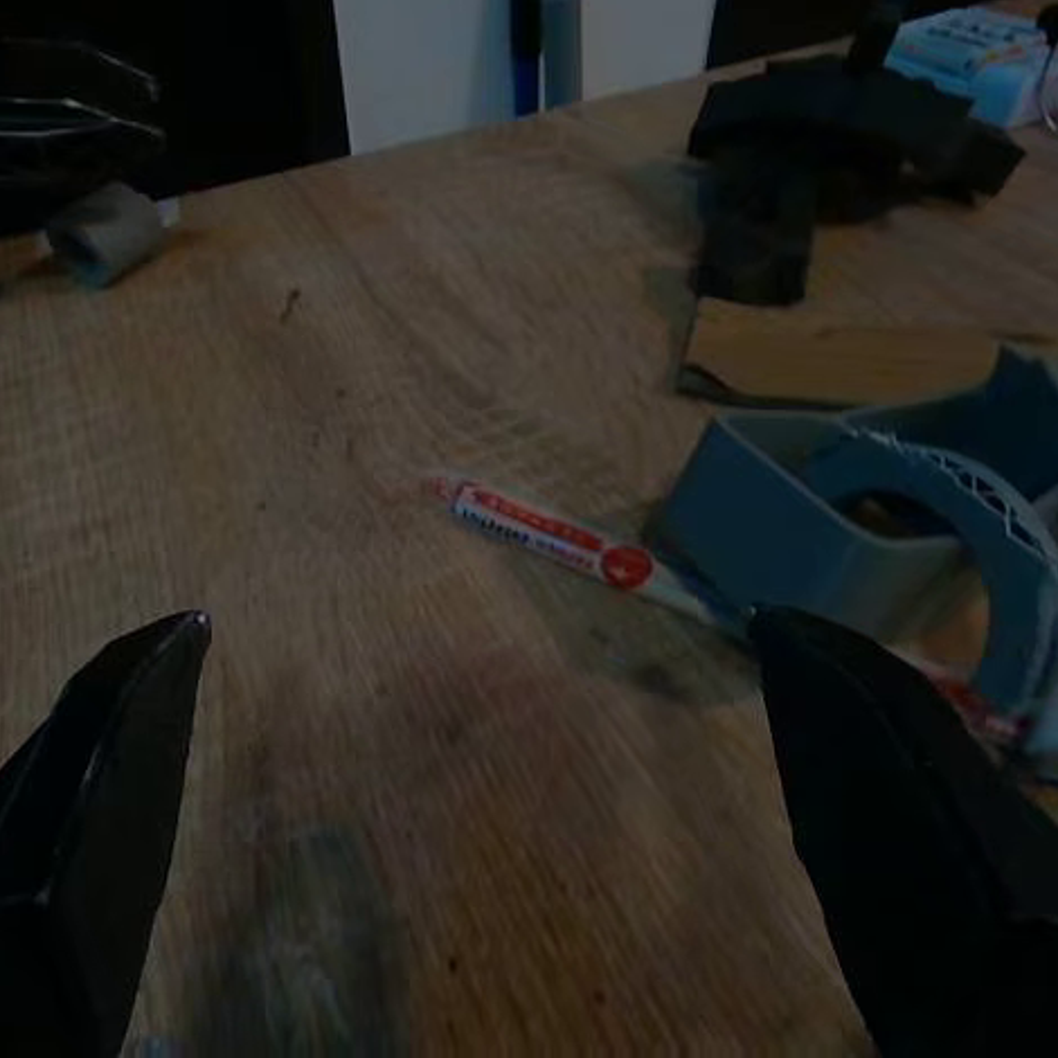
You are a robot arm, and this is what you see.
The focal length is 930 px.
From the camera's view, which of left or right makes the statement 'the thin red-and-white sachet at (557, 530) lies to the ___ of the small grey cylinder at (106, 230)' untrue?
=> left
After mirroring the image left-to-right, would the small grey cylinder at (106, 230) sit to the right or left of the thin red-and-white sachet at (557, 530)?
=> right
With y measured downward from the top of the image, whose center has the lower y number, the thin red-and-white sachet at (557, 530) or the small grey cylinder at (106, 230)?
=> the small grey cylinder
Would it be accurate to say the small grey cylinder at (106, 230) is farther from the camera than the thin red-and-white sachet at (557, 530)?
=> yes
